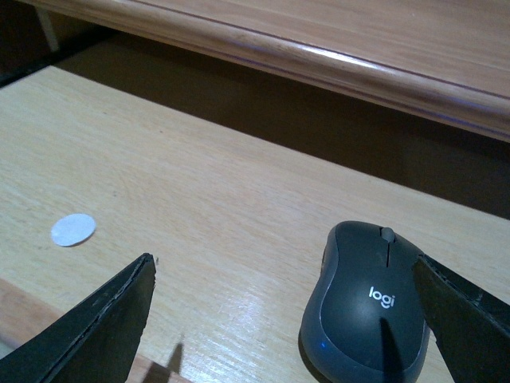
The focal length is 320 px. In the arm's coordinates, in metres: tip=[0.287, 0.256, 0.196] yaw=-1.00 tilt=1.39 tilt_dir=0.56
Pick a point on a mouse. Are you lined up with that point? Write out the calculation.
Mouse: at (366, 312)
Spot straight below the gripper: (257, 365)
Error right in the image ≈ 0.045 m
Error up in the image ≈ 0.010 m
Image right, in the arm's axes = (cos(yaw), sin(yaw)) = (cos(-1.00), sin(-1.00)) = (0.540, -0.841)
Image up, in the arm's axes = (-sin(yaw), cos(yaw)) = (0.841, 0.540)
Move = error right × image right + error up × image up = 0.045 × (0.540, -0.841) + 0.010 × (0.841, 0.540) = (0.033, -0.032) m
Goal = tip + move = (0.287, 0.256) + (0.033, -0.032) = (0.320, 0.224) m
Length of the move = √(0.033² + (-0.032)²) = 0.046 m
Lined up (within 0.02 m)? 0.046 ≥ 0.02, so no
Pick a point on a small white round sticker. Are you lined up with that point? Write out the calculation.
Small white round sticker: at (74, 230)
Spot straight below the gripper: (257, 365)
Error right in the image ≈ -0.113 m
Error up in the image ≈ 0.070 m
Image right, in the arm's axes = (cos(yaw), sin(yaw)) = (cos(-1.00), sin(-1.00)) = (0.540, -0.841)
Image up, in the arm's axes = (-sin(yaw), cos(yaw)) = (0.841, 0.540)
Move = error right × image right + error up × image up = -0.113 × (0.540, -0.841) + 0.070 × (0.841, 0.540) = (-0.002, 0.133) m
Goal = tip + move = (0.287, 0.256) + (-0.002, 0.133) = (0.285, 0.389) m
Length of the move = √((-0.002)² + 0.133²) = 0.133 m
Lined up (within 0.02 m)? 0.133 ≥ 0.02, so no
